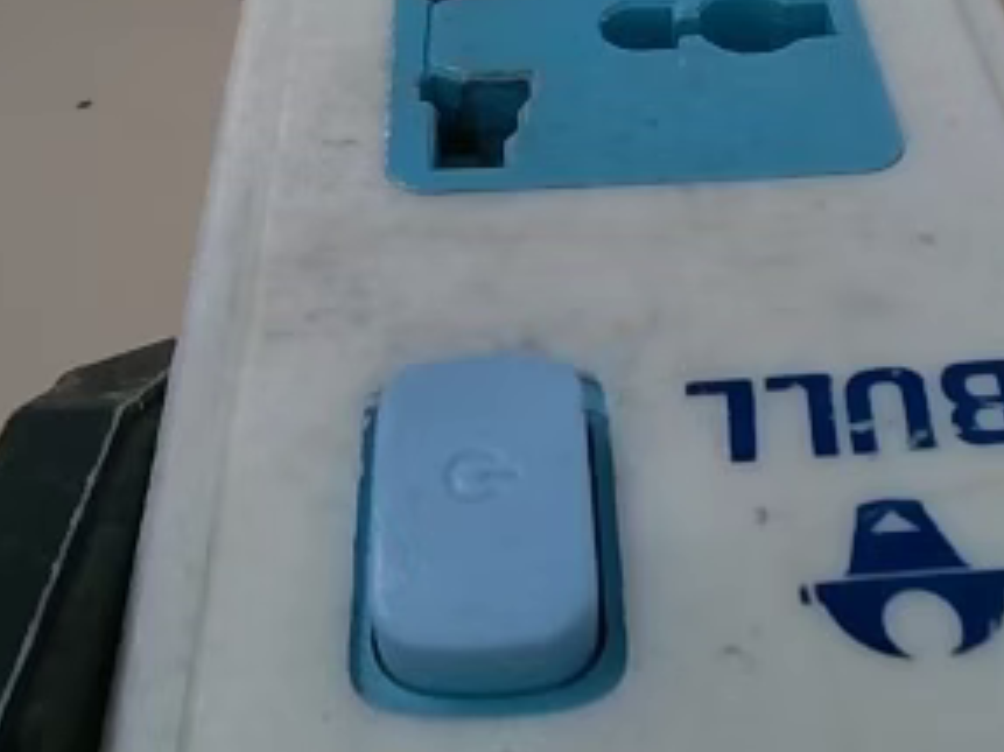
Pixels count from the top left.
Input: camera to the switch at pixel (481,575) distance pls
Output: 6 centimeters
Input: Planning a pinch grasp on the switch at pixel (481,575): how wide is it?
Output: 1 centimeter
